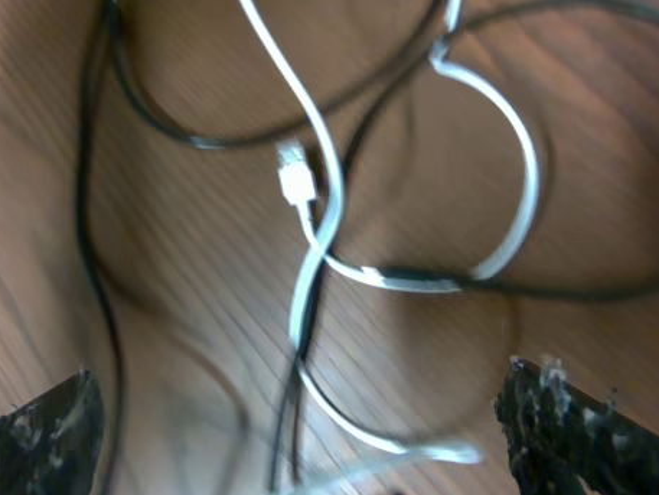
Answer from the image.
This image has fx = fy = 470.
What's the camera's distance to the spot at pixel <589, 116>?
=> 8.4 in
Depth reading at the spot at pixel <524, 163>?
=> 8.4 in
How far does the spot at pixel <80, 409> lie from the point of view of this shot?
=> 3.2 in
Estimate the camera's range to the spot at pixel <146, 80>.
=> 10.1 in
